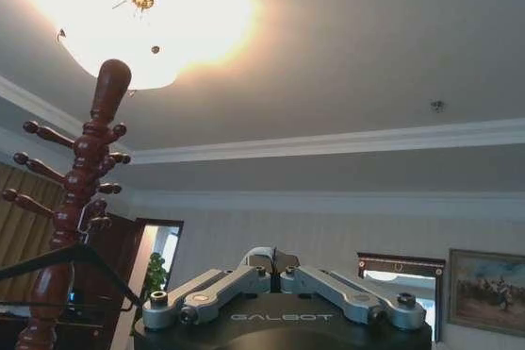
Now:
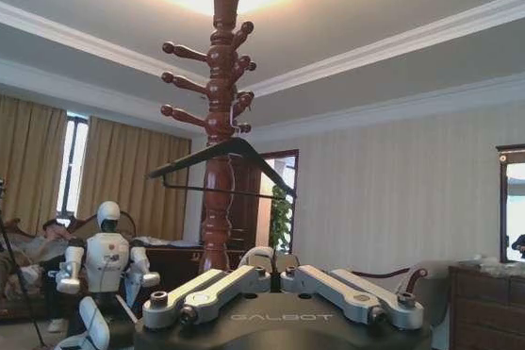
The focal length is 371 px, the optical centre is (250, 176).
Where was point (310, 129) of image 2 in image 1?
[199, 203]
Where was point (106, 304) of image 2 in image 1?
out of view
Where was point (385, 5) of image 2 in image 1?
[279, 111]
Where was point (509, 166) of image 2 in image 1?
[365, 271]
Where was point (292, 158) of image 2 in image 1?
[176, 227]
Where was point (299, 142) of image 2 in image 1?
[184, 214]
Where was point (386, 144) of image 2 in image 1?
[266, 232]
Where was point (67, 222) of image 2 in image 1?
out of view
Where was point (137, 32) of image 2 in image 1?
[30, 71]
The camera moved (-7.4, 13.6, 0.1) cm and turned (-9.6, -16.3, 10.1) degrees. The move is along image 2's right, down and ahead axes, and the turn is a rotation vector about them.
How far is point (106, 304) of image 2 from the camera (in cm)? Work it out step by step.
Match in image 1: out of view, so can't triangulate
Estimated depth ≈ 246.7 cm
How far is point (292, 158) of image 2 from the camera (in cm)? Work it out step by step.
Match in image 1: (176, 227)
Lens distortion: small
Without the rotation = (176, 227) rotated by (9.6, 16.3, -10.1) degrees = (287, 167)
Disparity in y = 167 − 158 = 9 px, too small to triangulate
Estimated depth ≈ 496.2 cm
